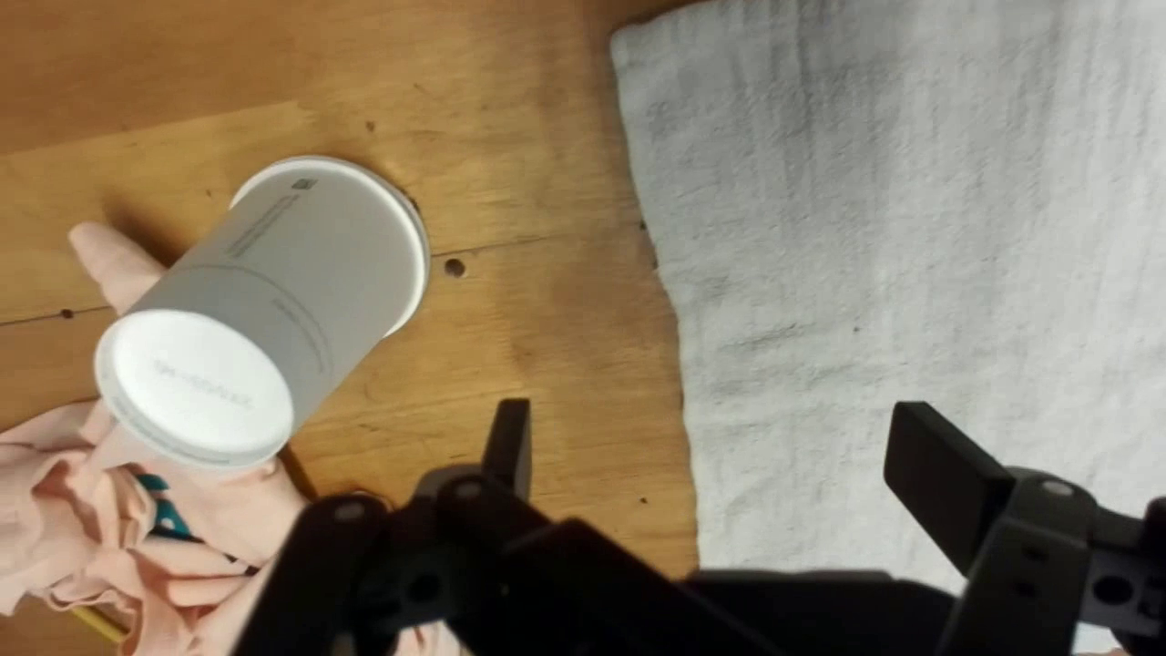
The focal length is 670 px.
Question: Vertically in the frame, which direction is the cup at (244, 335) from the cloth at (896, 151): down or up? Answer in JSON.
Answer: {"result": "down"}

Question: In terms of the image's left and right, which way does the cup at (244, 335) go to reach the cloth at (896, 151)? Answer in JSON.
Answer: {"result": "right"}

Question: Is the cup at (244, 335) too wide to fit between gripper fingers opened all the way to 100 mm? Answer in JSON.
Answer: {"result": false}

